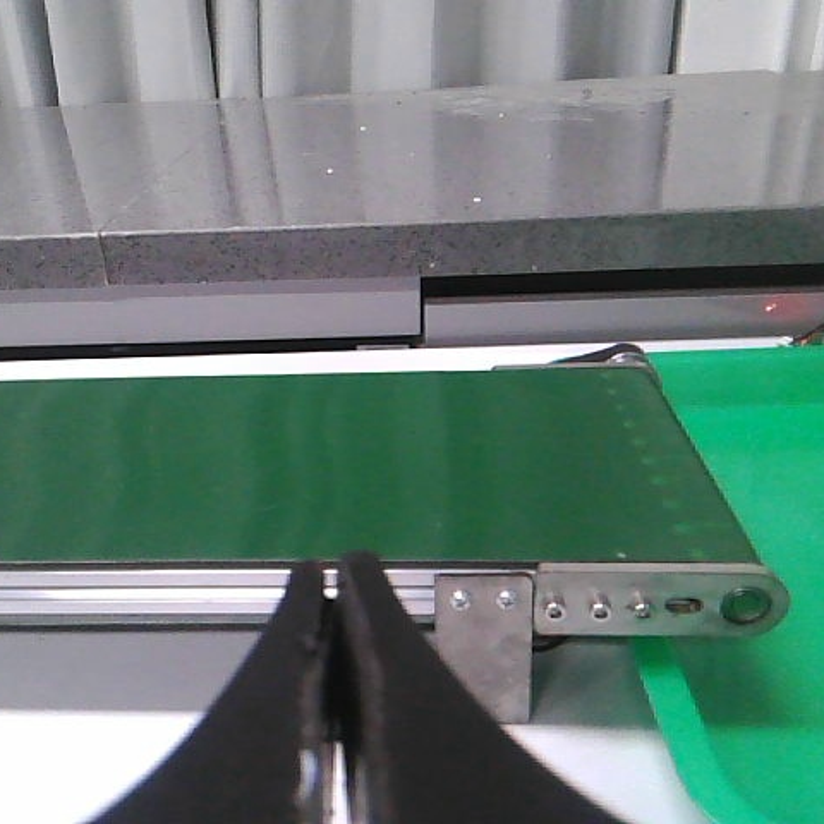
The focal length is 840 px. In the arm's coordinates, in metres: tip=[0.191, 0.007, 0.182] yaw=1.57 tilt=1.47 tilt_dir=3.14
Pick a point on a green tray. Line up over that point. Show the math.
Green tray: pixel (797, 517)
Spot straight below the gripper: below the image
Error right in the image: about 0.211 m
Error up in the image: about 0.252 m
Image right, in the arm's axes = (cos(yaw), sin(yaw)) = (cos(1.57), sin(1.57)) = (0.001, 1.000)
Image up, in the arm's axes = (-sin(yaw), cos(yaw)) = (-1.000, 0.001)
Move = error right * image right + error up * image up = 0.211 * (0.001, 1.000) + 0.252 * (-1.000, 0.001) = (-0.252, 0.211) m
Goal = tip + move = (0.191, 0.007) + (-0.252, 0.211) = (-0.061, 0.218) m
Length of the move = sqrt((-0.252)^2 + 0.211^2) = 0.329 m
Lined up before moving (within 0.02 m)? 0.329 >= 0.02, so no
